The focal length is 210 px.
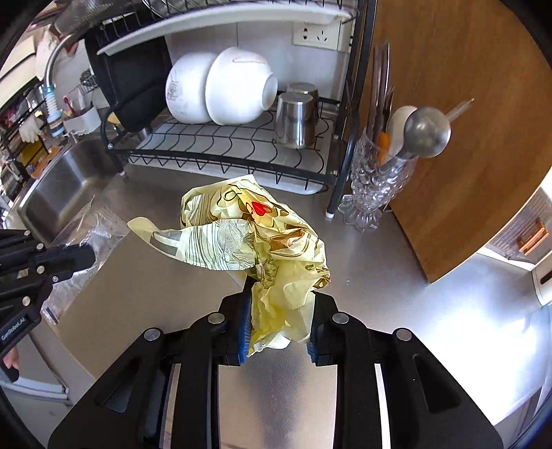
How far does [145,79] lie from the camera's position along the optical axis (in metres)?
0.308

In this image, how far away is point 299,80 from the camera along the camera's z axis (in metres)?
0.361

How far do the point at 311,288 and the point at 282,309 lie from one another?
0.053 ft

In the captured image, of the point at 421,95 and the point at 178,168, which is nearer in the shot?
the point at 421,95

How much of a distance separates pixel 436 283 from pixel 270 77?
40.7 centimetres

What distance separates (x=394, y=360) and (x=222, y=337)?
65 mm

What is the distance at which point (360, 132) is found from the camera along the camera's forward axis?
0.678 ft

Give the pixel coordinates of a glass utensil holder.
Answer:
[379, 183]

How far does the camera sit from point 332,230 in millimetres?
282

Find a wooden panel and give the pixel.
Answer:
(465, 137)

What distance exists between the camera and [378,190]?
0.728 ft

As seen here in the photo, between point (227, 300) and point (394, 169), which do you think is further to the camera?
point (394, 169)

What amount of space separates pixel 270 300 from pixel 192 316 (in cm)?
16.3

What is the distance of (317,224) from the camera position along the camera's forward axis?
286mm

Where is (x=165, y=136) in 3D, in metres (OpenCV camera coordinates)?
(-0.217, -0.178, 0.349)

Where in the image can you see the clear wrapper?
[93, 227]

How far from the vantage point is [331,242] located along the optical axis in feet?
0.890

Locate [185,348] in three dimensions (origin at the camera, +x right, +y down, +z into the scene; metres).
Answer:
(-0.031, 0.042, 0.060)

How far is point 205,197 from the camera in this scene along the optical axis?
10.1 centimetres

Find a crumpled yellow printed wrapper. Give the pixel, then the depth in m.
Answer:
[248, 231], 0.098 m

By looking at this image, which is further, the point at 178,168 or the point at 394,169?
the point at 178,168
